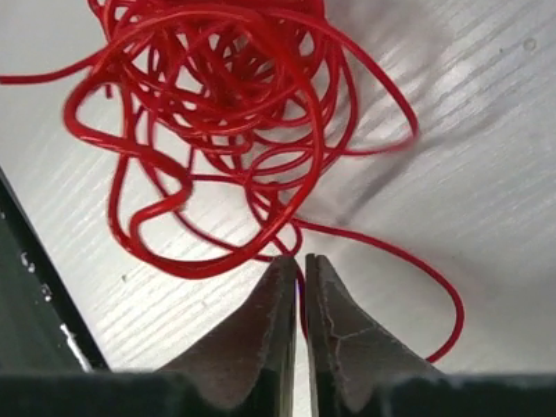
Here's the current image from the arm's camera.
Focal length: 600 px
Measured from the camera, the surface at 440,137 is one hundred forty-two millimetres away.
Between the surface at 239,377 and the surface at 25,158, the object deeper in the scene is the surface at 25,158.
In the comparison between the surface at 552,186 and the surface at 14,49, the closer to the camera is the surface at 552,186.
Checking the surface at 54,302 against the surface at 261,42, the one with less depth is the surface at 261,42.
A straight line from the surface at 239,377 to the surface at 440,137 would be eighty-eight millimetres long.
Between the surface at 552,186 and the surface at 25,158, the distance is one hundred ninety-two millimetres.
